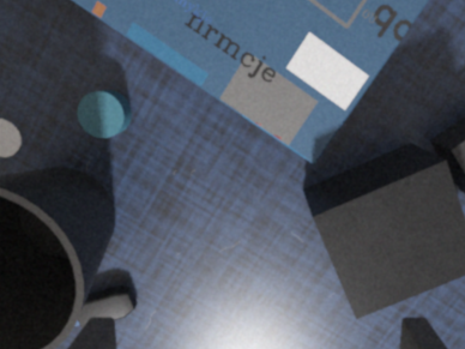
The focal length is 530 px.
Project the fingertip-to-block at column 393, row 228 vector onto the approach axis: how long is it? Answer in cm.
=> Approximately 8.8 cm.
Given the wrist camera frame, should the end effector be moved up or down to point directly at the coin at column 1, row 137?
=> Up.
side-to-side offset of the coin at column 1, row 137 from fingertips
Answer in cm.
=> 13.4 cm to the left.
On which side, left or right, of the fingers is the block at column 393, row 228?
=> Right.
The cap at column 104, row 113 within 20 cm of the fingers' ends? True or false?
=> True.
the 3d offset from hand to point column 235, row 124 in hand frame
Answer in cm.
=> 1.2 cm to the left, 5.2 cm up, 14.3 cm forward.
